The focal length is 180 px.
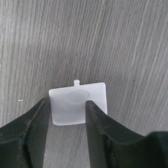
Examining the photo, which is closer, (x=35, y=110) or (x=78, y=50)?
(x=35, y=110)

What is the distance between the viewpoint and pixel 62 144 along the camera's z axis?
16.9 centimetres

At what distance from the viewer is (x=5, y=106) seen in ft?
0.474

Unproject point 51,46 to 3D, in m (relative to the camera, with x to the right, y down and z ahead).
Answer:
(-0.025, -0.030, 0.137)

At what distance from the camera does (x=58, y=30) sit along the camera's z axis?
0.134m

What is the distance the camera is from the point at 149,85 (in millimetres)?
168

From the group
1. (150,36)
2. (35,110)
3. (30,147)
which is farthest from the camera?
(150,36)

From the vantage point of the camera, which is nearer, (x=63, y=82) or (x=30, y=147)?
(x=30, y=147)

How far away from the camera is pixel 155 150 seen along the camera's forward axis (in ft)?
0.122

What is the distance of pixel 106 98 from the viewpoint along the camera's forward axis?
163 millimetres

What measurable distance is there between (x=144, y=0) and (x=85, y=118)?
0.352 ft

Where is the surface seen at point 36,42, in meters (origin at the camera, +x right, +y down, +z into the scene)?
(-0.037, -0.032, 0.134)

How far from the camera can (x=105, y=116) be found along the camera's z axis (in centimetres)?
10.5

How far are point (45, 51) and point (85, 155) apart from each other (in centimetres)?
11.0

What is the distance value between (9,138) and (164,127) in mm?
168

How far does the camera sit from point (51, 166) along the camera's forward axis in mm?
175

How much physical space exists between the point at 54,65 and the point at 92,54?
0.106 feet

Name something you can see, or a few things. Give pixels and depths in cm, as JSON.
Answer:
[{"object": "small white battery cover", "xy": [78, 98], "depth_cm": 14.8}]
